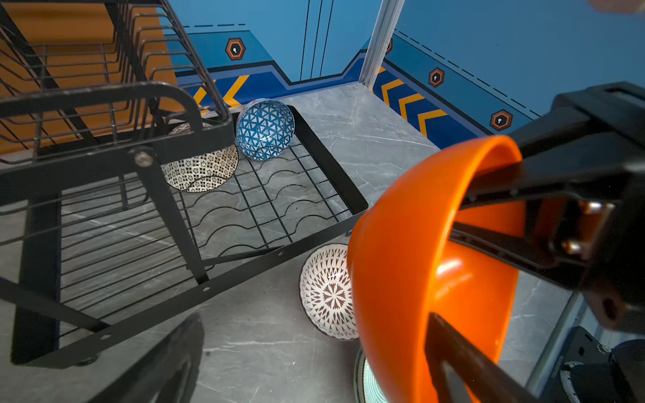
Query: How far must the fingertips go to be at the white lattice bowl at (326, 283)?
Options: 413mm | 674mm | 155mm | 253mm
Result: 253mm
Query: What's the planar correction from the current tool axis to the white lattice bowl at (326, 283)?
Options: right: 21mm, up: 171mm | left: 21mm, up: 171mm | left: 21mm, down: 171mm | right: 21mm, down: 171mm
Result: right: 21mm, down: 171mm
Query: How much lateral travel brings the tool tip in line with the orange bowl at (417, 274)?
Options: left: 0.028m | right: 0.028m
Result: right: 0.028m
